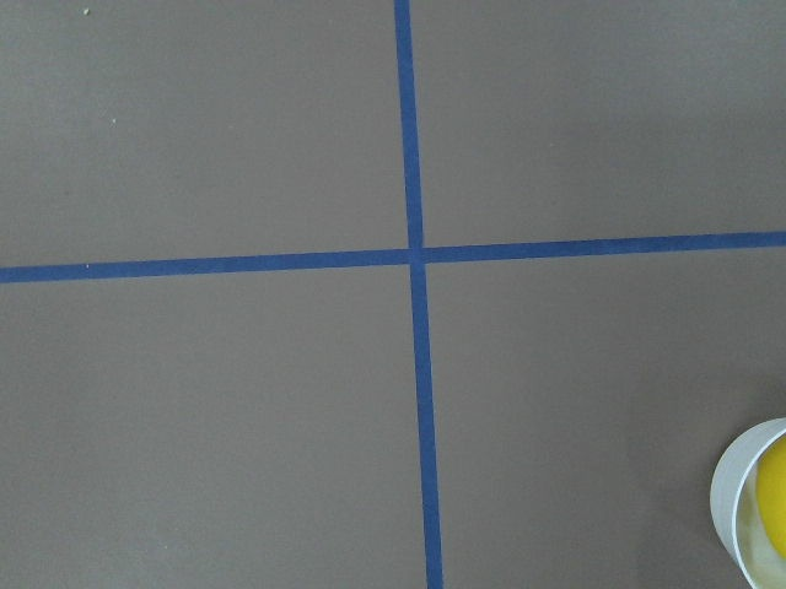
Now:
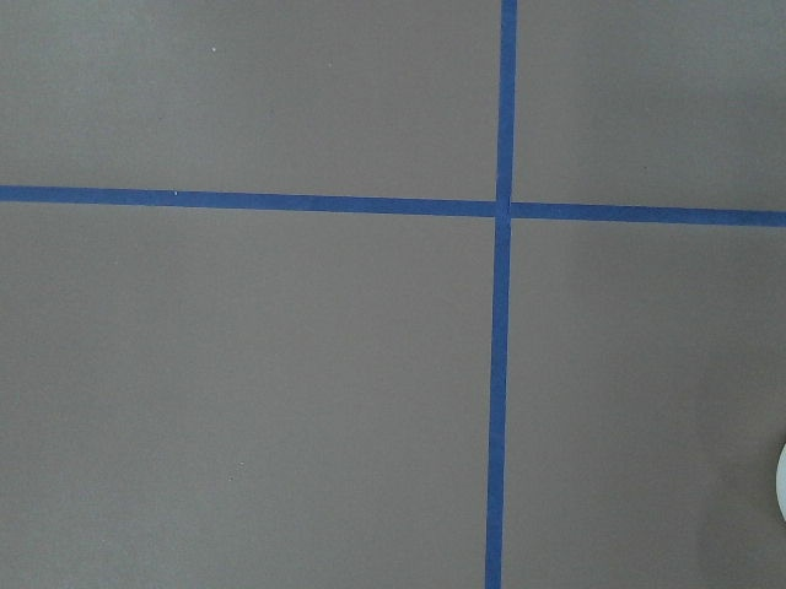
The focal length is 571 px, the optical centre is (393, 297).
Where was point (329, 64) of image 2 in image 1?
[231, 125]
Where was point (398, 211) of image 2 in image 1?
[312, 266]
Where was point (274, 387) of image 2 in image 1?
[202, 454]
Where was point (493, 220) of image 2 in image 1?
[407, 267]
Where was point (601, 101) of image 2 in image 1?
[504, 139]
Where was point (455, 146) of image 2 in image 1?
[363, 197]
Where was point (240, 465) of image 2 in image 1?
[174, 536]
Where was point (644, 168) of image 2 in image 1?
[552, 203]
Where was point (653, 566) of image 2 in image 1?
out of view
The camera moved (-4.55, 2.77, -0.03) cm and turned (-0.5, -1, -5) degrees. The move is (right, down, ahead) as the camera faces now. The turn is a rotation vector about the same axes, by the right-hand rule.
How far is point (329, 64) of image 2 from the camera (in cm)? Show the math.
Same point in image 1: (231, 125)
Lens distortion: small
Corrected for the turn = (231, 125) rotated by (0.5, 1, 5) degrees = (257, 107)
Disparity in x = 257 − 329 = -72 px
Pixels from centre = 257 − 393 = -136 px
Depth = (focal length × move right − pixels from centre × move ahead) ÷ disparity = (571 × (-4.55) − (-136) × (-0.03)) ÷ (-72) = (-2598.05 − 4.08) ÷ (-72) = -2602.13 ÷ (-72) = 36.1 cm
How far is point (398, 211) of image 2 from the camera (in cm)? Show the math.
Same point in image 1: (312, 266)
Lens distortion: small
Corrected for the turn = (312, 266) rotated by (0.5, 1, 5) degrees = (325, 255)
Disparity in x = 325 − 398 = -73 px
Pixels from centre = 325 − 393 = -68 px
Depth = (focal length × move right − pixels from centre × move ahead) ÷ disparity = (571 × (-4.55) − (-68) × (-0.03)) ÷ (-73) = (-2598.05 − 2.04) ÷ (-73) = -2600.09 ÷ (-73) = 35.6 cm
